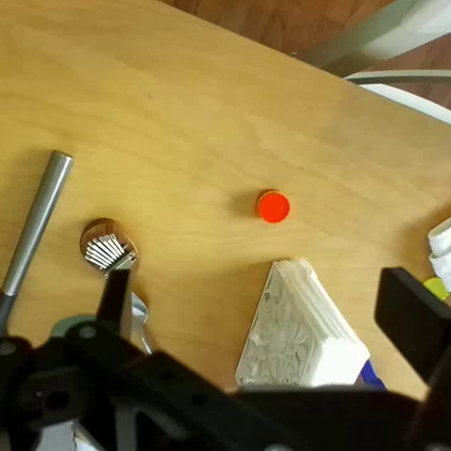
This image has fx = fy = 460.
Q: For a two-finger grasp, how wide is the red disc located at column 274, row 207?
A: I'd say 3.7 cm.
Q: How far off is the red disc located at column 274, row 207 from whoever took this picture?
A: About 47.6 cm from the camera.
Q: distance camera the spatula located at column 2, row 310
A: That's 49.5 cm.
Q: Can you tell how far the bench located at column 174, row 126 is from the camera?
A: 45.8 cm, roughly.
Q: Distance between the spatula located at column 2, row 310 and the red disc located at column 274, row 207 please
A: The distance is about 31.0 cm.
